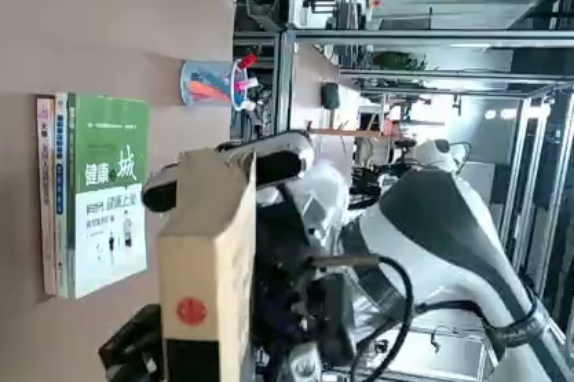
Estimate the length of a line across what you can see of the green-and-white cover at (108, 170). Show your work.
True size ≈ 23.4 cm
Opposite edges: (108, 98), (108, 283)
Apparent size = 283 − 98 = 185 px
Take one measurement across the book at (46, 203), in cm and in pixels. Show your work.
True size ≈ 22.6 cm
Opposite edges: (45, 98), (48, 293)
Apparent size = √((48 − 45)² + (293 − 98)²) = 195 px
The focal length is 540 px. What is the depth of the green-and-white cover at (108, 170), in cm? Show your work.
Distance from the camera = focal length × true size / apparent size = 540 × 23.4 / 185 = 68.3 cm
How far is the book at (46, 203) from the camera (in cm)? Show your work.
Distance from the camera = focal length × true size / apparent size = 540 × 22.6 / 195 = 62.6 cm
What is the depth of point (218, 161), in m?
0.13
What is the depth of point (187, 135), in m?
1.01
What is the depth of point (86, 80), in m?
0.67
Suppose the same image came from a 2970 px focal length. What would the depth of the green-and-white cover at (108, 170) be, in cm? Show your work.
Distance from the camera = focal length × true size / apparent size = 2970 × 23.4 / 185 = 375.7 cm
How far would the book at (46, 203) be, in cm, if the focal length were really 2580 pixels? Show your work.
Distance from the camera = focal length × true size / apparent size = 2580 × 22.6 / 195 = 299.0 cm
